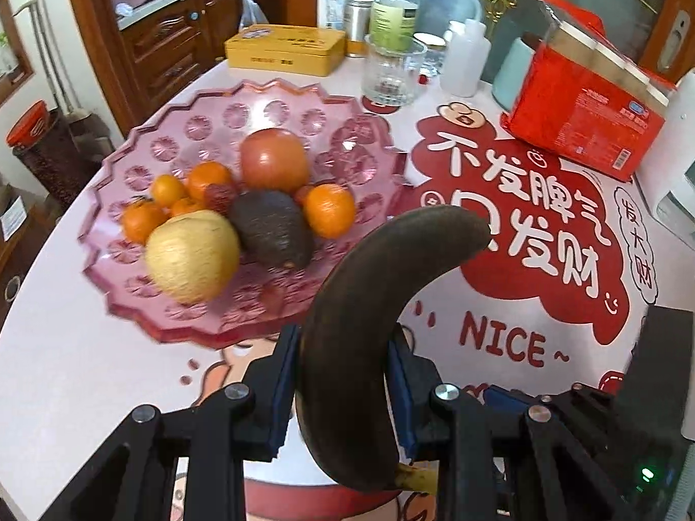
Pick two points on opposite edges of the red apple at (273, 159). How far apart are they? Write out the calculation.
True span ≈ 6.1 cm
Endpoints: (239, 154), (310, 165)
Span in the image = √((310 - 239)² + (165 - 154)²) = 72 px
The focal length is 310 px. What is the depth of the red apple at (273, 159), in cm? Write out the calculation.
Depth = focal length · true span / span in the image = 310 · 6.1 / 72 = 26.3 cm
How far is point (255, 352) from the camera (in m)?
0.23
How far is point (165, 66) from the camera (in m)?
1.03
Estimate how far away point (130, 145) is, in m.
0.25
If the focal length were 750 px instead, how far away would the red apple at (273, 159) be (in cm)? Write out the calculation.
Depth = focal length · true span / span in the image = 750 · 6.1 / 72 = 63.5 cm
